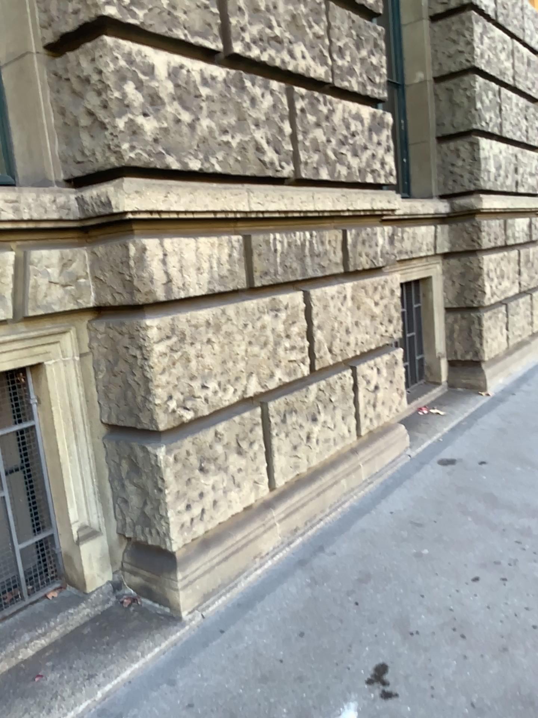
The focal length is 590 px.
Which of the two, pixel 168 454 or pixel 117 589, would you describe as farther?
pixel 117 589

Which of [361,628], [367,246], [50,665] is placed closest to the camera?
[50,665]

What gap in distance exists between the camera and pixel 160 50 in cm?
234

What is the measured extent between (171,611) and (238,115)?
86.1 inches

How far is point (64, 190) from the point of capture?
89.7 inches

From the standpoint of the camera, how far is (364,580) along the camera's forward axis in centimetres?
268

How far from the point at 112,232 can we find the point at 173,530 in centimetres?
123

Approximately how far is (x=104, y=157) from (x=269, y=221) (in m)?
0.91

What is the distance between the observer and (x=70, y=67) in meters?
2.27

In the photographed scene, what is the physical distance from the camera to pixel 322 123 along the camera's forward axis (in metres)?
3.19

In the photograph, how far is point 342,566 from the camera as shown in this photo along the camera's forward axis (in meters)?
2.81

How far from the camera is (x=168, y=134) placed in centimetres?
234

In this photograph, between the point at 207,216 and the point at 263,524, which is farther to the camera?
the point at 263,524

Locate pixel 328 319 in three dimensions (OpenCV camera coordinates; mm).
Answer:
(335, -175, 3291)

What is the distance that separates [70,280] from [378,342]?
6.78ft

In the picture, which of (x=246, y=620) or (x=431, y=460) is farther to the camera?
(x=431, y=460)

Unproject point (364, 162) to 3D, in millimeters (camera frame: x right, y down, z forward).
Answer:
(584, -1138, 3574)

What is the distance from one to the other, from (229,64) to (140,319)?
3.98 ft

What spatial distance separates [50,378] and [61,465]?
14.5 inches

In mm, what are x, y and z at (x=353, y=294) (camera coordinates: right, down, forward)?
(508, -337, 3520)

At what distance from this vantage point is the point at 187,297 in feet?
8.42

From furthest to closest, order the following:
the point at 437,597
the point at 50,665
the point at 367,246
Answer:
the point at 367,246 → the point at 437,597 → the point at 50,665

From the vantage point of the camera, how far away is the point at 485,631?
2285mm
